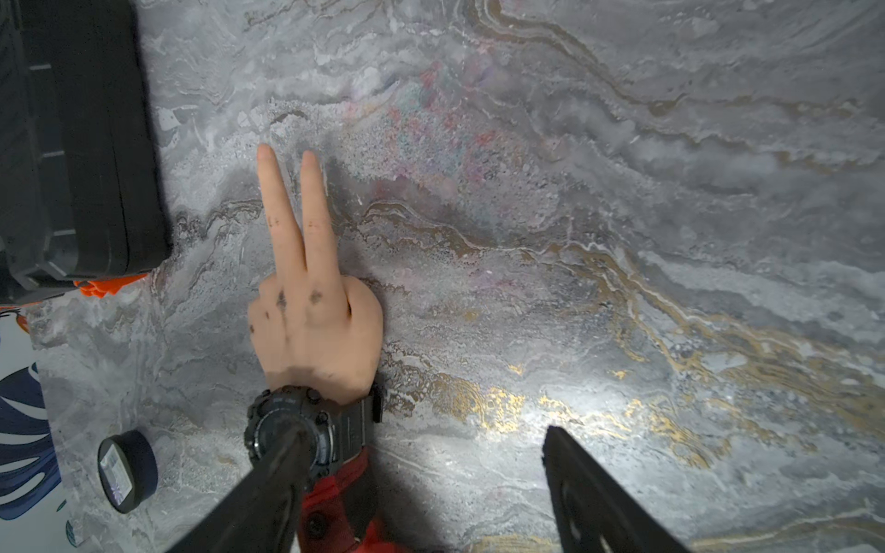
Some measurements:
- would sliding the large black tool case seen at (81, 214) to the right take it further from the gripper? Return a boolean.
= false
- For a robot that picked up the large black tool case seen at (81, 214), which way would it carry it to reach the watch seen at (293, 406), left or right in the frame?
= right
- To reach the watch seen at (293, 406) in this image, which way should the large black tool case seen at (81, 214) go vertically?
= down
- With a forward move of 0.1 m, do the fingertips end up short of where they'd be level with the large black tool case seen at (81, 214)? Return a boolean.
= true
